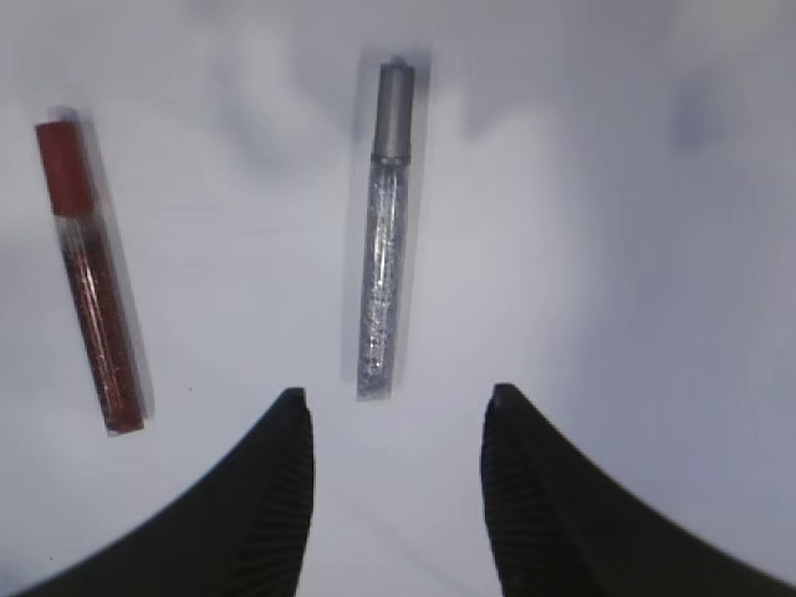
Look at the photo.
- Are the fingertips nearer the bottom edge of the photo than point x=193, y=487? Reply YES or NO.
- NO.
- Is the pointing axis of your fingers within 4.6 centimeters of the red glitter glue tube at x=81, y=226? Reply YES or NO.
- NO.
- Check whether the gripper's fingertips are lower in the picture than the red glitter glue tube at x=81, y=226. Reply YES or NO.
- YES.
